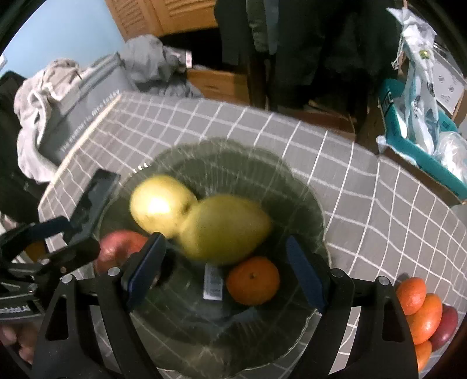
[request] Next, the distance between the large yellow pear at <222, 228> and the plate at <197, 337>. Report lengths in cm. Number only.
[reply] 13.0
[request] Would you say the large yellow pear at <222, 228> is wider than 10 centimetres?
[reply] nope
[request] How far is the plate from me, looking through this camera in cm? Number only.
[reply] 14.0
